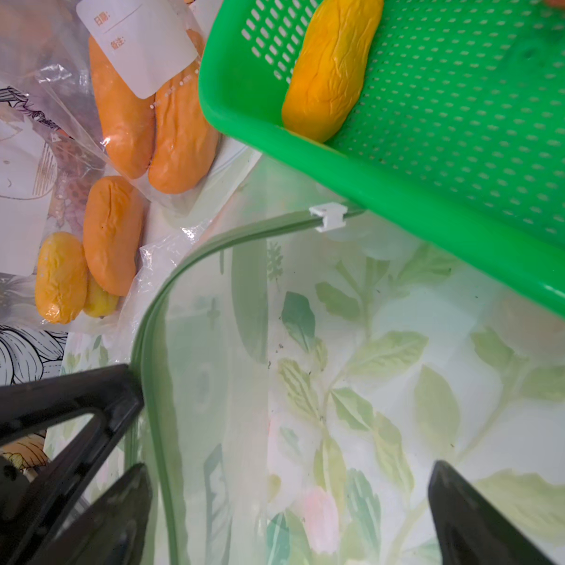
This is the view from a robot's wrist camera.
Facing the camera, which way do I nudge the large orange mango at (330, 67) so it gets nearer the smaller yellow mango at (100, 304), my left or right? right
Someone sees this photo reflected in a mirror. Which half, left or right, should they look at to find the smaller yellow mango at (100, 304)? right
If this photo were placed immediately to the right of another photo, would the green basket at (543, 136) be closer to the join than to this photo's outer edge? no
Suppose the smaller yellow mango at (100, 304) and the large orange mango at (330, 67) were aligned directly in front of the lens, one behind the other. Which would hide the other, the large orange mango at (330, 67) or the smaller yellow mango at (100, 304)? the large orange mango
